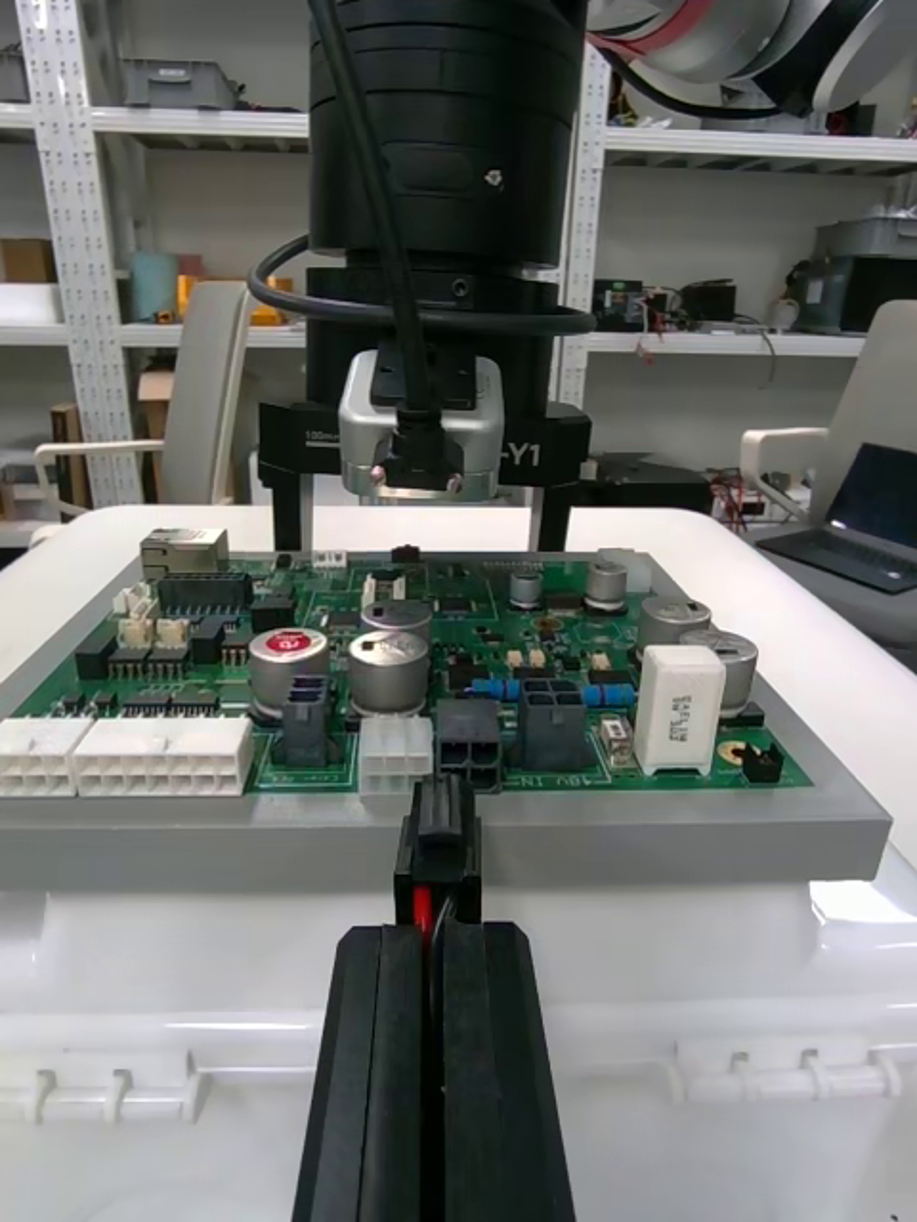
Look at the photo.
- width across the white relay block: 16 millimetres
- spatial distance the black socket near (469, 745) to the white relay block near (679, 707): 42 millimetres
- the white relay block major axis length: 25 millimetres
